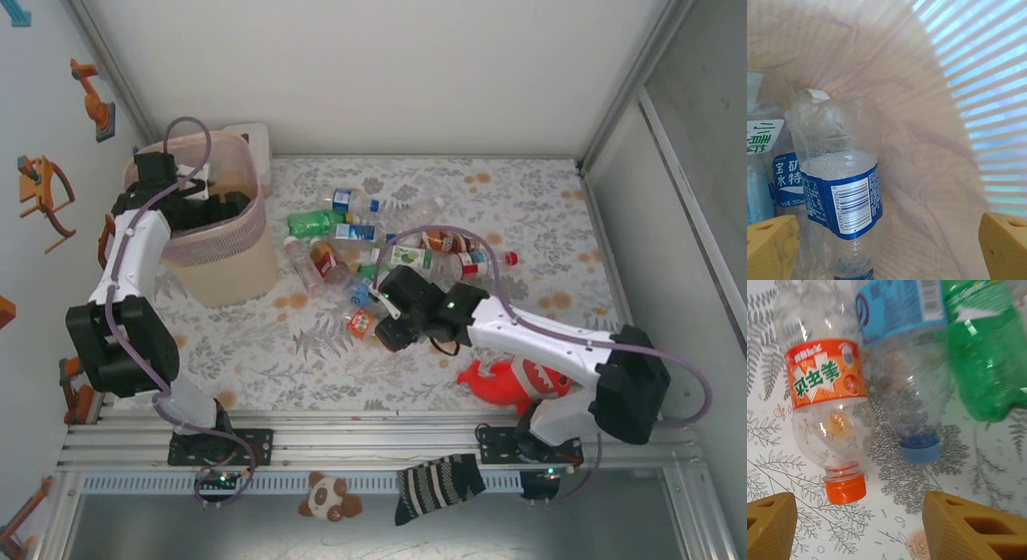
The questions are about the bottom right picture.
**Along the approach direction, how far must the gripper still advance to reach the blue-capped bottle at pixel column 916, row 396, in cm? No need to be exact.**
9

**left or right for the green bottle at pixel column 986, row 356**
right

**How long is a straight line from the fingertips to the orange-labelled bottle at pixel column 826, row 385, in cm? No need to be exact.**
8

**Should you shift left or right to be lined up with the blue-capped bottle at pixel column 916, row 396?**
right

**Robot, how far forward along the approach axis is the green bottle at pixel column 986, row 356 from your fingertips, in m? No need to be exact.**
0.10

